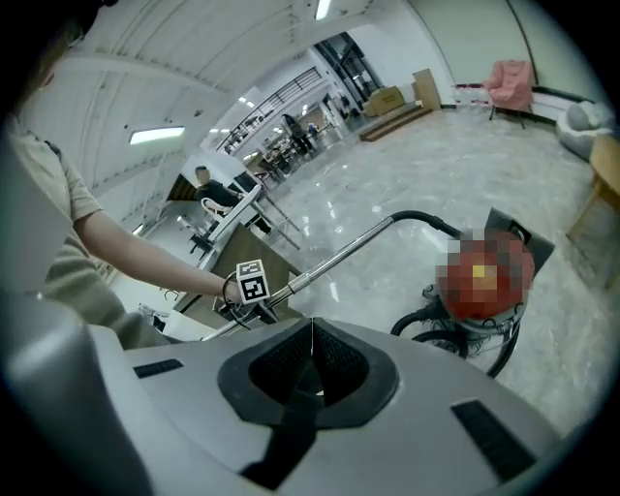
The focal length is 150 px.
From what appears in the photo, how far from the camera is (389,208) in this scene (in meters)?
1.19

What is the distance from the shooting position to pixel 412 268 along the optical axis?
0.77m

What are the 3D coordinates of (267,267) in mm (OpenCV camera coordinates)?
(-304, 139, 986)

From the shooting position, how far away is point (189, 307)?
854 millimetres

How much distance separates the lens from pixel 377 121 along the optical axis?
8.915 feet

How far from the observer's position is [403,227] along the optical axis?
3.242 feet

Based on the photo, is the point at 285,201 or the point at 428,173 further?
the point at 285,201

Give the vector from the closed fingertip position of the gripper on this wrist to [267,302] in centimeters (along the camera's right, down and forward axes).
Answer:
(-11.7, 10.2, 28.3)

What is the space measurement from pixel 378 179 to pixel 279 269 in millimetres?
1511

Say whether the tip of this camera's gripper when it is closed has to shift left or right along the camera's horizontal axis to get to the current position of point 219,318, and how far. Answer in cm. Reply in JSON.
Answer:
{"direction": "left", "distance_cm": 71.4}

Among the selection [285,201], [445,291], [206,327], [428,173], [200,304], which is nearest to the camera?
[445,291]

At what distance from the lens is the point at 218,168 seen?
316.0cm

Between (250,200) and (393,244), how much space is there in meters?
1.25

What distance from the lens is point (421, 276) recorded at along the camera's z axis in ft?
2.33

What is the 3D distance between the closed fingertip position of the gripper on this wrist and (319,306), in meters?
0.99

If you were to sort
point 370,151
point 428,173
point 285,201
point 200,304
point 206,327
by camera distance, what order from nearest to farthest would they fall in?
point 200,304, point 428,173, point 206,327, point 370,151, point 285,201

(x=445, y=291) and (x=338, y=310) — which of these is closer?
(x=445, y=291)

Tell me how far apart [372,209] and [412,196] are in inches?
15.02

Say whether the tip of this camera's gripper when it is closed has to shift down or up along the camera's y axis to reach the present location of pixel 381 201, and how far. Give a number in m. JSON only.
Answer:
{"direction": "up", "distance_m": 0.511}

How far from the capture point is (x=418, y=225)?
2.977ft

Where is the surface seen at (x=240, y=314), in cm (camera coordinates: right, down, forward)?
(-17.6, 16.5, 32.4)

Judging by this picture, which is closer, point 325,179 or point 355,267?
point 355,267

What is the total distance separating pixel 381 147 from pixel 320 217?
5.872ft

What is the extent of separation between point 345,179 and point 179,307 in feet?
8.23

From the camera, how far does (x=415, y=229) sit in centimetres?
91.5

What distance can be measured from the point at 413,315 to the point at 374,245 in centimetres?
68.7

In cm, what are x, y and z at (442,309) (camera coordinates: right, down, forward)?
(43.2, 20.4, 36.9)
